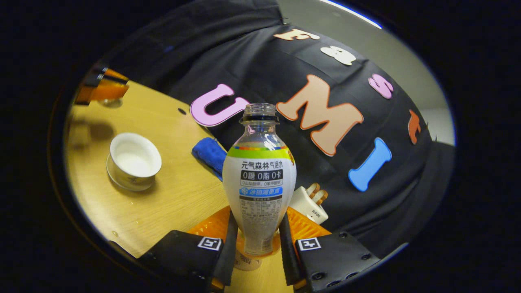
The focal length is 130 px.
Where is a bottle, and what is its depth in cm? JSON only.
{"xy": [259, 168], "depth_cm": 8.2}
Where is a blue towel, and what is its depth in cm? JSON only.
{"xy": [209, 153], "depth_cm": 38.2}
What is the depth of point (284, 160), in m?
0.089
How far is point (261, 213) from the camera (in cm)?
8.5
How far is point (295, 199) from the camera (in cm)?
36.3
